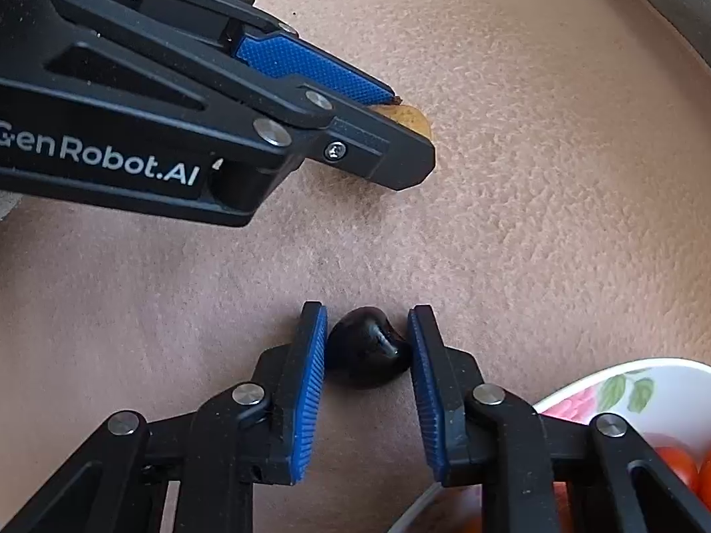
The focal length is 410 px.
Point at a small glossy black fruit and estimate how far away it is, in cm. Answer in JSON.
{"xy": [368, 354], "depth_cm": 10.8}
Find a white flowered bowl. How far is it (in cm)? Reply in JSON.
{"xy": [659, 371], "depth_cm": 9.3}
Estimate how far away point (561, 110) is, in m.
0.15
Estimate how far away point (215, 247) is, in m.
0.13
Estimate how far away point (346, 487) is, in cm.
10.5
